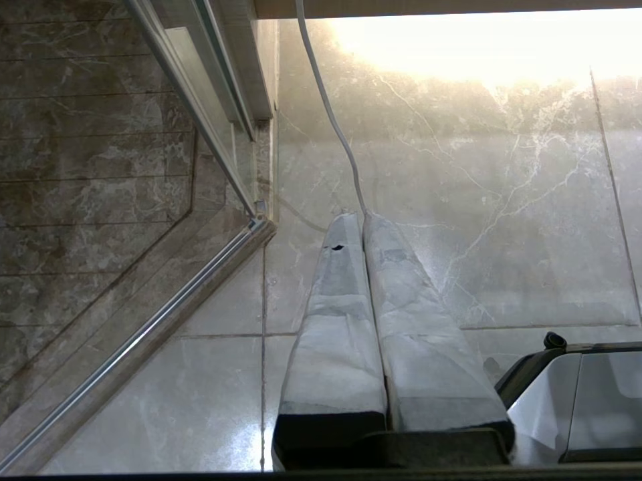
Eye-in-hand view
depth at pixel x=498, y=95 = 731 mm
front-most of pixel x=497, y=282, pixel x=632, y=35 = pixel x=497, y=282
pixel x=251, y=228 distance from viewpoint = 627 mm
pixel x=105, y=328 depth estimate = 595 mm
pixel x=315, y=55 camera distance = 746 mm
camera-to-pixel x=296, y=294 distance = 641 mm
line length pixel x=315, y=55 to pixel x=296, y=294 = 412 mm
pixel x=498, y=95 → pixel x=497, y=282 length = 322 mm
